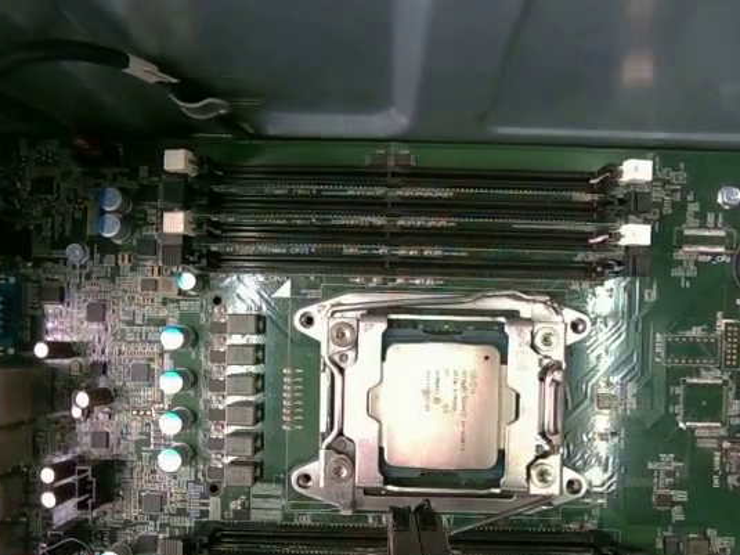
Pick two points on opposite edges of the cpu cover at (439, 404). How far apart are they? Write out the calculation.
Real size: about 8.3 cm
Endpoints: (318, 402), (563, 407)
Apparent size = sqrt((563 - 318)^2 + (407 - 402)^2) = 245 px
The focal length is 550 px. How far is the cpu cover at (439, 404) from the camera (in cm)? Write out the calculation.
Distance = focal length * real size / apparent size = 550 * 8.3 / 245 = 18.6 cm
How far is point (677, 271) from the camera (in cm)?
19.1
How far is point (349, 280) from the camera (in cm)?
19.1
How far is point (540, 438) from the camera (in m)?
0.19
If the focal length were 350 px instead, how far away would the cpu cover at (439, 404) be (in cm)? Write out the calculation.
Distance = focal length * real size / apparent size = 350 * 8.3 / 245 = 11.9 cm
